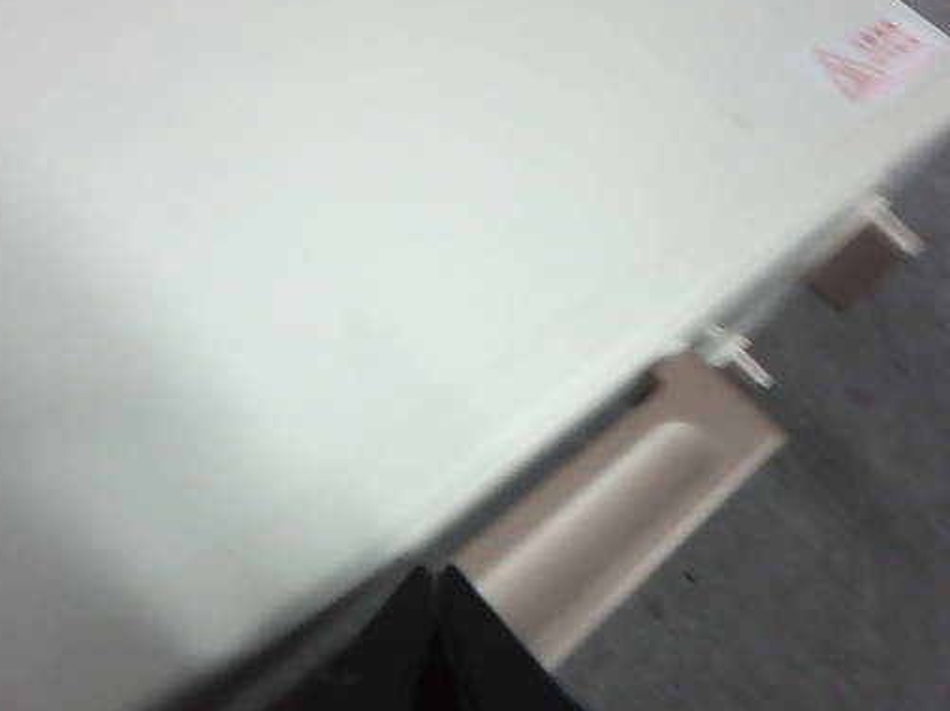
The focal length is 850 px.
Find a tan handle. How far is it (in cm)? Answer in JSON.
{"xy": [584, 538], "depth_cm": 13.9}
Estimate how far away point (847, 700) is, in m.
0.35
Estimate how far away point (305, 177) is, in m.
0.15
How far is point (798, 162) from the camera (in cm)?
18.4
